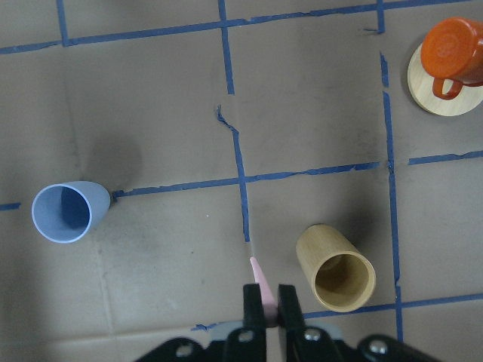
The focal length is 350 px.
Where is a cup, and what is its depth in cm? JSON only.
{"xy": [68, 209], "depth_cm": 52.9}
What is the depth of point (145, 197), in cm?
55.8
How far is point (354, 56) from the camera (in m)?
0.53
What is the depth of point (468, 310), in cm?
58.4
